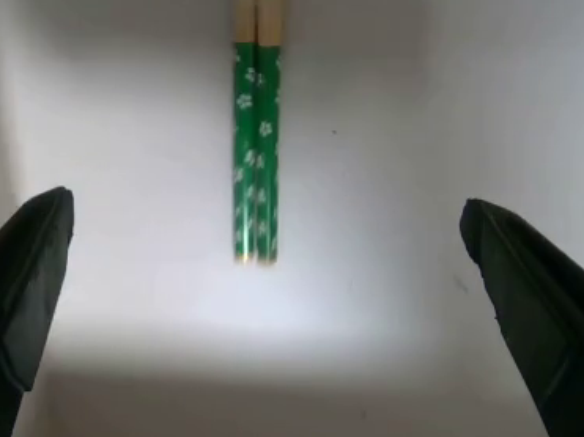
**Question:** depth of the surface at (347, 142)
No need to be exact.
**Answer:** 0.19 m

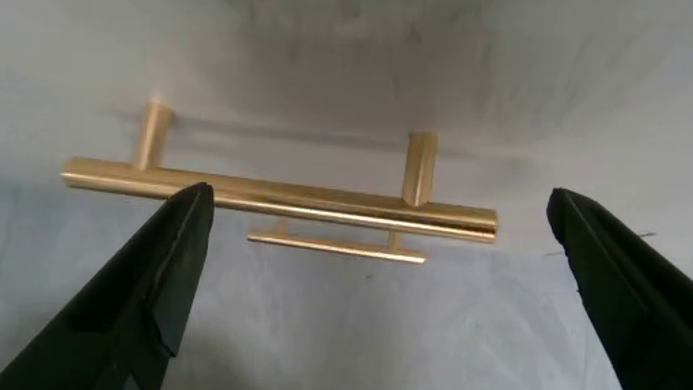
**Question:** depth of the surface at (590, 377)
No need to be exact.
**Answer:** 0.53 m

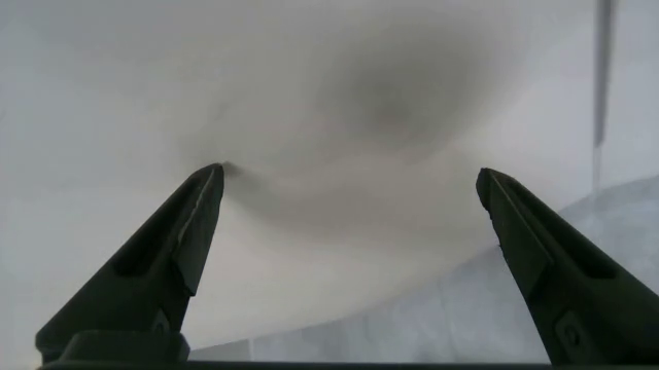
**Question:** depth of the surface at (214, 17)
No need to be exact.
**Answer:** 0.10 m

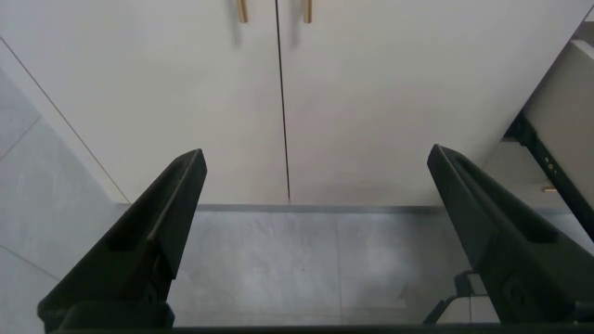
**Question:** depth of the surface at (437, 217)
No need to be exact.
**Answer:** 0.83 m

